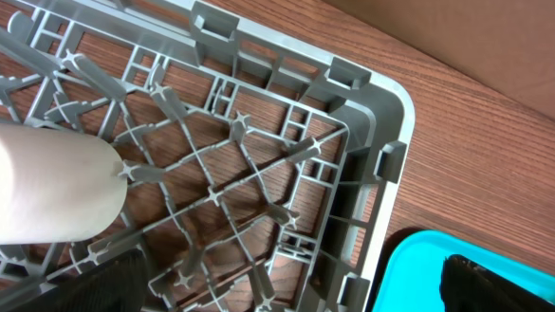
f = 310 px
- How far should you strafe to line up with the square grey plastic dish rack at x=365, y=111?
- 5.8 cm to the right
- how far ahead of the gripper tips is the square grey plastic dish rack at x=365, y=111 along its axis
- 17.5 cm
